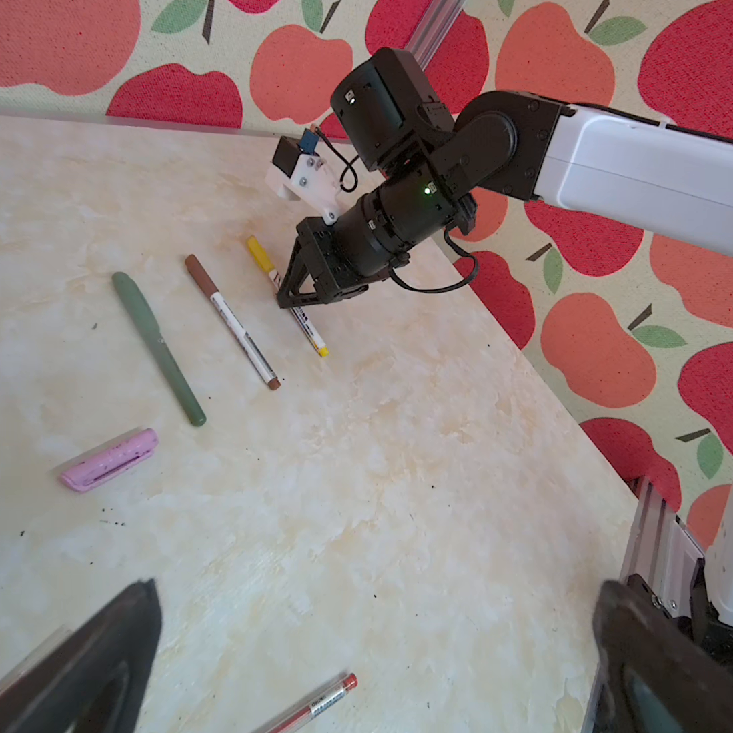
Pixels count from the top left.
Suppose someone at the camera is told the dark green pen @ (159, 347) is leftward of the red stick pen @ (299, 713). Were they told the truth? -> Yes
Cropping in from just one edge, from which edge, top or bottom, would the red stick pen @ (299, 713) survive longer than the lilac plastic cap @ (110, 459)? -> Top
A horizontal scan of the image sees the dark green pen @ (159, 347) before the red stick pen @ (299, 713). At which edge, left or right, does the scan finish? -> Right
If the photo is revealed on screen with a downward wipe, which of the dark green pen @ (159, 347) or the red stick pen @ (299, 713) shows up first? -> The dark green pen
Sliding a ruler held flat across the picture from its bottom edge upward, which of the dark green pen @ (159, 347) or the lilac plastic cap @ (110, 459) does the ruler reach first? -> The lilac plastic cap
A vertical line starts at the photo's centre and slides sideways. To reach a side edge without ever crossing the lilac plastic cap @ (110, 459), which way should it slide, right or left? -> Right
